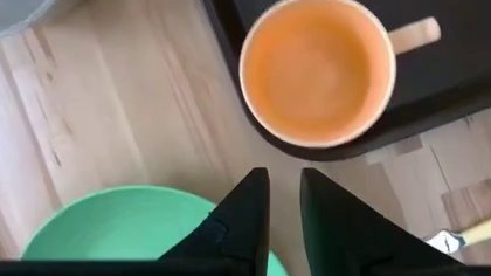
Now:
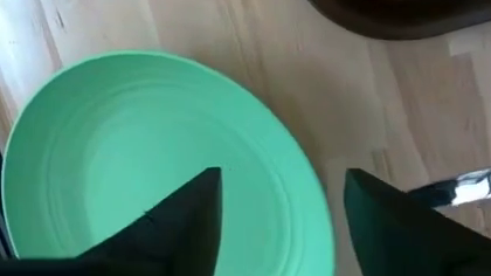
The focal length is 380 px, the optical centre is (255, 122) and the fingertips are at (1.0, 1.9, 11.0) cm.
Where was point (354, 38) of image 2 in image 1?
[299, 159]
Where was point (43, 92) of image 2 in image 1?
[47, 229]
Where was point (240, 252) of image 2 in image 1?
out of view
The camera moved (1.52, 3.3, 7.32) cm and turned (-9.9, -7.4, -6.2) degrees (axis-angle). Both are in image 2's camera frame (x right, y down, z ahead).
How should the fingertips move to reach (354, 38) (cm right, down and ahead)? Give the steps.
Match in image 1: (299, 159)
Lens distortion: small
With the camera's turn undone = (299, 159) rotated by (9.9, 7.4, 6.2) degrees = (349, 101)
Shift in y = 101 - 38 = 63 px
Pixels from centre = 101 - 122 = -21 px
Depth = (focal length * move down - pixels from centre * move ahead) / shift = (380 * 3.3 - (-21) * 7.32) / 63 = (1254 - (-153.72)) / 63 = 1407.72 / 63 = 22.3 cm
Right of the camera = (x - centre x) * depth / focal length = (354 - 255) * 22.3 / 380 = 5.8 cm
Down from the camera = (y - centre y) * depth / focal length = (38 - 122) * 22.3 / 380 = -4.9 cm
Offset = (right, down, depth) - fingertips = (5.8, -4.9, 22.3) - (1.0, 1.9, 11.0) = (4.8, -6.8, 11.3) cm
Between the fingers? no
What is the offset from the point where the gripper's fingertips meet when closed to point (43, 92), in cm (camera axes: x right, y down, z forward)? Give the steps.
Match in image 1: (47, 229)
Lens distortion: small
With the camera's turn undone = (47, 229) rotated by (9.9, 7.4, 6.2) degrees = (106, 138)
Shift in x = 106 - 43 = 63 px
Pixels from centre = 106 - 255 = -149 px
Depth = (focal length * move right - pixels from centre * move ahead) / shift = (380 * 1.52 - (-149) * 7.32) / 63 = (577.6 - (-1090.68)) / 63 = 1668.28 / 63 = 26.5 cm
Right of the camera = (x - centre x) * depth / focal length = (43 - 255) * 26.5 / 380 = -14.8 cm
Down from the camera = (y - centre y) * depth / focal length = (92 - 122) * 26.5 / 380 = -2.1 cm
Offset = (right, down, depth) - fingertips = (-14.8, -2.1, 26.5) - (1.0, 1.9, 11.0) = (-15.8, -4.0, 15.5) cm
Between the fingers? no
